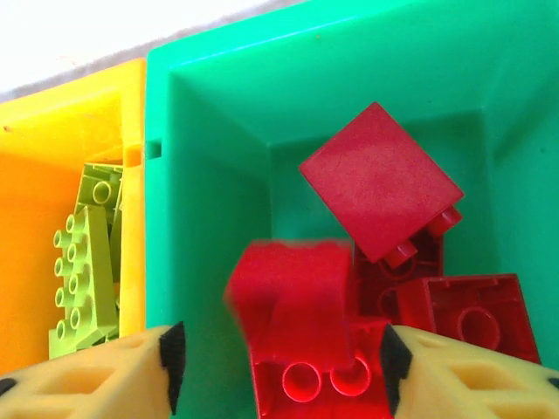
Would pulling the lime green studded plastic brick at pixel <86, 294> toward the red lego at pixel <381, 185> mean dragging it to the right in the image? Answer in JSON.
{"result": "yes"}
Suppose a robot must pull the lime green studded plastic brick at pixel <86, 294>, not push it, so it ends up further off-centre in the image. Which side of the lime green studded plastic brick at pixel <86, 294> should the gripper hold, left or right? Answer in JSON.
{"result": "left"}
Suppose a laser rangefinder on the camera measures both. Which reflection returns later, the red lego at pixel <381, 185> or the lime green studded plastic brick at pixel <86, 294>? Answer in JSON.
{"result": "the lime green studded plastic brick"}
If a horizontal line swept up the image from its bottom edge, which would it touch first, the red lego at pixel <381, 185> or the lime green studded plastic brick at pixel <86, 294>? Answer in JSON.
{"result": "the lime green studded plastic brick"}
